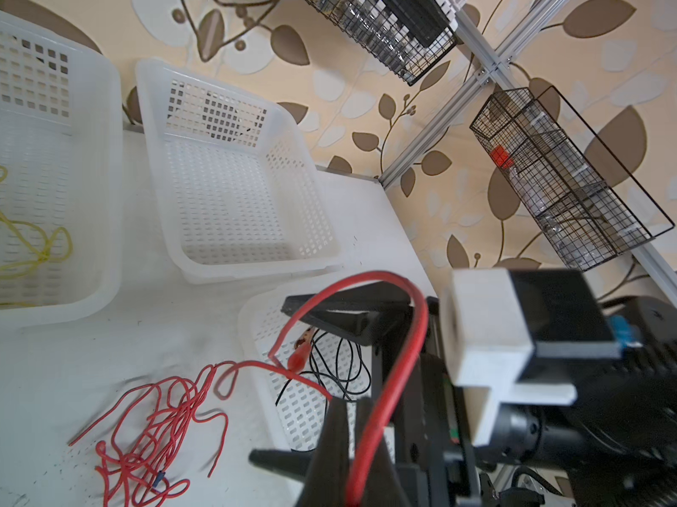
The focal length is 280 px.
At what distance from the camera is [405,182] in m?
0.914

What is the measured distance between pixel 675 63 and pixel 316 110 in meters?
0.662

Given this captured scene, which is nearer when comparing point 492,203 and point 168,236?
point 168,236

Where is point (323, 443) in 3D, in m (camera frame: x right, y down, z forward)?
(-0.004, 0.045, 0.072)

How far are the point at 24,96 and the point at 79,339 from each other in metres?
0.308

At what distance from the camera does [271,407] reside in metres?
0.386

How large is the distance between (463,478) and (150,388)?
1.117 feet

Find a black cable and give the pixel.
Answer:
[338,363]

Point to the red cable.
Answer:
(404,351)

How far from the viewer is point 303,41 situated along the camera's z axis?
1.634 ft

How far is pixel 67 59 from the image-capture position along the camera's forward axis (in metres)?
0.374

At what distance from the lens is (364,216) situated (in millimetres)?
757

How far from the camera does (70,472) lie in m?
0.270

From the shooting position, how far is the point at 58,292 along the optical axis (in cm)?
32.2

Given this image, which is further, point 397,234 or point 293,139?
point 397,234

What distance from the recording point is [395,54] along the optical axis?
0.391m

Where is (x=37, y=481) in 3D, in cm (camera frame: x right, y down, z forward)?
(-26.0, 18.4, 25.8)

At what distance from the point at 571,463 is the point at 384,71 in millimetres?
665

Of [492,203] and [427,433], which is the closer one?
[427,433]
